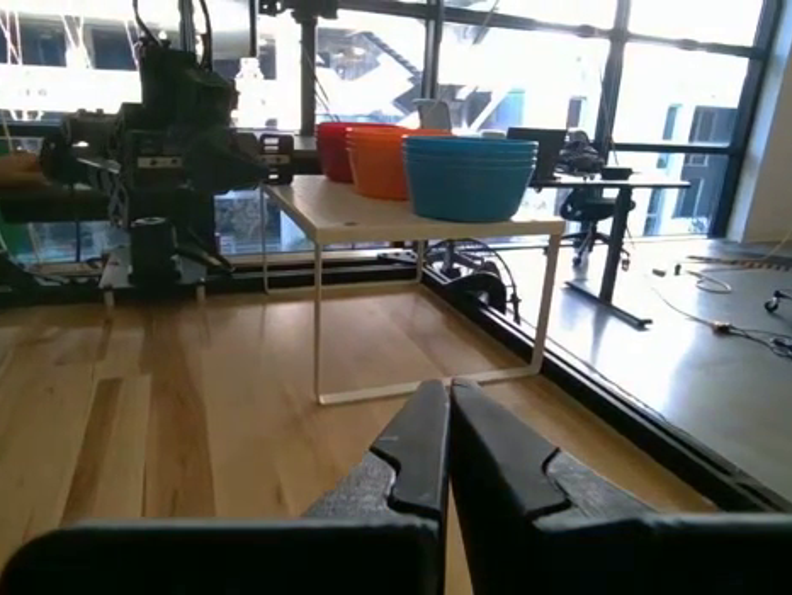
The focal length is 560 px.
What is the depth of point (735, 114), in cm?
412.6
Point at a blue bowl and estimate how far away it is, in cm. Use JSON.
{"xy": [463, 194], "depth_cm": 47.1}
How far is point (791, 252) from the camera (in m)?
4.419
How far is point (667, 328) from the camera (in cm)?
283.4
